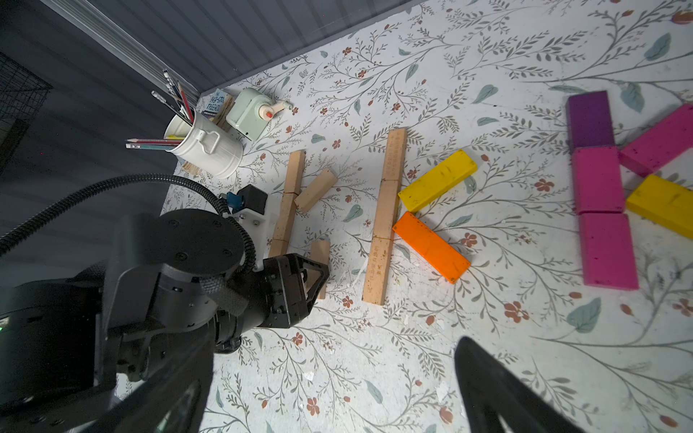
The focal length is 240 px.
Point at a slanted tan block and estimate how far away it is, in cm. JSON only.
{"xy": [315, 190], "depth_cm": 38.9}
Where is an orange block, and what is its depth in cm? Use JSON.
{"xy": [432, 247], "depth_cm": 27.9}
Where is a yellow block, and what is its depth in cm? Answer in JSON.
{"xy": [437, 180], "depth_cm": 30.0}
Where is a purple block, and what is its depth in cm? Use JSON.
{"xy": [589, 118], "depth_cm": 24.5}
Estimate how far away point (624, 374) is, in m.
0.194
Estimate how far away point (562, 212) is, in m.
0.244
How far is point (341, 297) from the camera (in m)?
0.328
